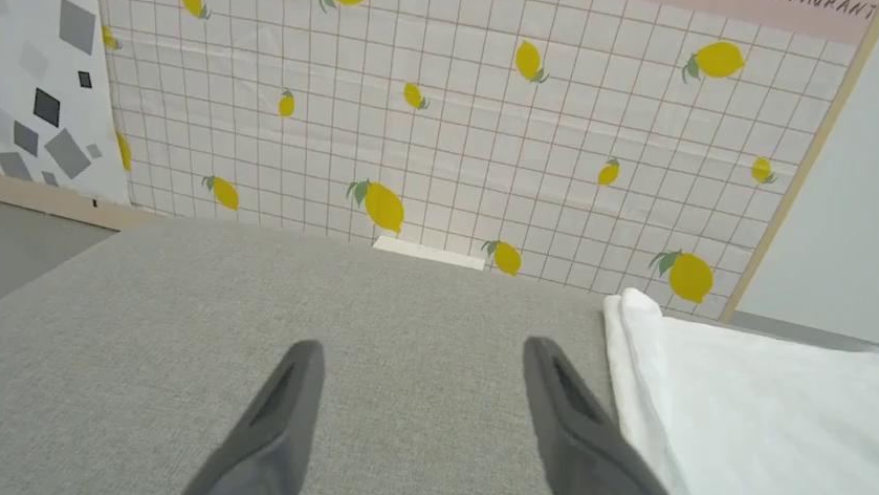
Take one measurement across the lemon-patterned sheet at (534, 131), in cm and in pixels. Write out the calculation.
True size ~ 124.9 cm
Opposite edges: (107, 50), (791, 180)
Size in the image = sqrt((791 - 107)**2 + (180 - 50)**2) = 696 px
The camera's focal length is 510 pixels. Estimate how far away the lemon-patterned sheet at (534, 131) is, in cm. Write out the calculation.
Depth = focal length * true size / size in the image = 510 * 124.9 / 696 = 91.5 cm
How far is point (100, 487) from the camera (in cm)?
24.9
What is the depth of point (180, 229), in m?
0.511
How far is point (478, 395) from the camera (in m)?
0.328
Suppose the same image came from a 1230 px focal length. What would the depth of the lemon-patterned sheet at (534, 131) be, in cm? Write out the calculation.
Depth = focal length * true size / size in the image = 1230 * 124.9 / 696 = 220.7 cm
